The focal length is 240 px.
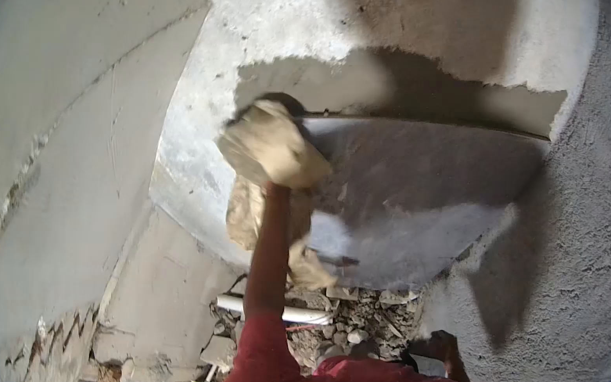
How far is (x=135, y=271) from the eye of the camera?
0.83 m

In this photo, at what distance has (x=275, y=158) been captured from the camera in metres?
0.34

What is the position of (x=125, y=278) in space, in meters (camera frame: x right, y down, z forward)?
(-0.776, 0.383, 0.775)

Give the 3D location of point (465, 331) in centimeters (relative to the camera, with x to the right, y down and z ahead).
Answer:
(54.0, 47.2, 57.1)

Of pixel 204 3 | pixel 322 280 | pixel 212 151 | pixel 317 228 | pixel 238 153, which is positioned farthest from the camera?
pixel 322 280

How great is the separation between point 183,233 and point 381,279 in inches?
49.22

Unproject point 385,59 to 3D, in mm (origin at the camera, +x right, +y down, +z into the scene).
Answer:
(111, -179, 281)

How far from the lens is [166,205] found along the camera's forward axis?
3.082ft

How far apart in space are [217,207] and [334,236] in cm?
42.1

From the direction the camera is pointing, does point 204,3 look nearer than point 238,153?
Yes

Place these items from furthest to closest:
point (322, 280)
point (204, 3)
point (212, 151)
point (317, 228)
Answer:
1. point (322, 280)
2. point (317, 228)
3. point (212, 151)
4. point (204, 3)

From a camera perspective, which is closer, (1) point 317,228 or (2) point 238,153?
(2) point 238,153

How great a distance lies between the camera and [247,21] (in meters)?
0.27

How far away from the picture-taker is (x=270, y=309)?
35.3cm

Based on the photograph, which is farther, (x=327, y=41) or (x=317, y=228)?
(x=317, y=228)

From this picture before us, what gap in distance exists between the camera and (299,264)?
0.85m

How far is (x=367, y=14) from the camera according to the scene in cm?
23.4

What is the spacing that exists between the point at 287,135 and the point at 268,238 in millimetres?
175

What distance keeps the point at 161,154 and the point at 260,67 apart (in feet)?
1.45

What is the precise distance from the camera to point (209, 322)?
1417 millimetres

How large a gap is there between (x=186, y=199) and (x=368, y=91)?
0.76 meters

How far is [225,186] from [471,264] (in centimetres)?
86.8

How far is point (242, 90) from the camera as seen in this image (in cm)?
37.5
